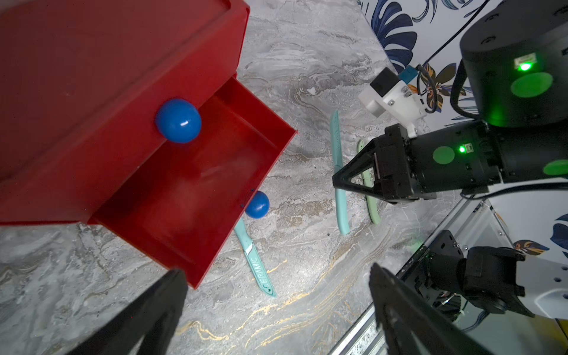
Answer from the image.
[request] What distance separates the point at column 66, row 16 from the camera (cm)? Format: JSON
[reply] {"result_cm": 11.1}
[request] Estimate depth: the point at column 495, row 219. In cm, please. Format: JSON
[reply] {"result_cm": 53.6}
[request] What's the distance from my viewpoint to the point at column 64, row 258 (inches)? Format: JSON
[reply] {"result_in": 9.8}
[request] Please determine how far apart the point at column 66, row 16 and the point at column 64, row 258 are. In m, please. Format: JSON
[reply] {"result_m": 0.276}
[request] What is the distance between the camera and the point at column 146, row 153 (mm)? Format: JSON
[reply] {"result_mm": 160}
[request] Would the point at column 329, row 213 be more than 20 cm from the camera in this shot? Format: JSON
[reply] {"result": true}
